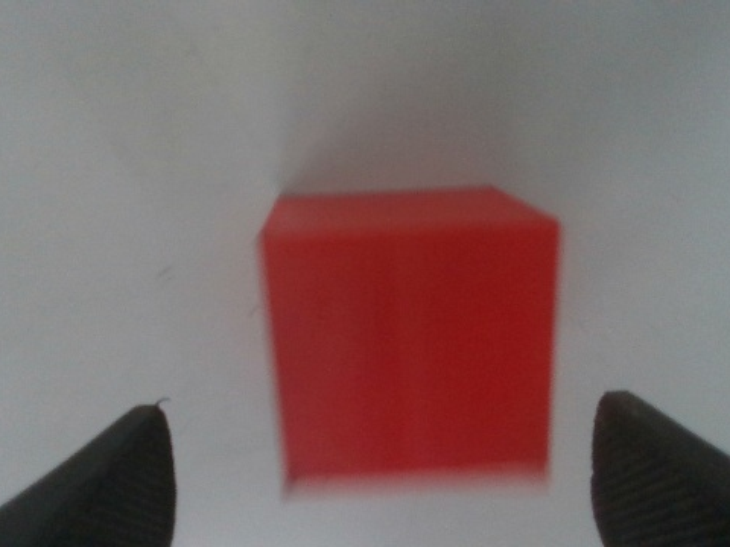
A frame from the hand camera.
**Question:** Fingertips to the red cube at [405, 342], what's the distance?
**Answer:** 2.5 cm

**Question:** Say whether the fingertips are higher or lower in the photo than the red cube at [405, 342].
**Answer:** lower

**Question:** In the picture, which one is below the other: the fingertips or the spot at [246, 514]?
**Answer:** the spot at [246, 514]

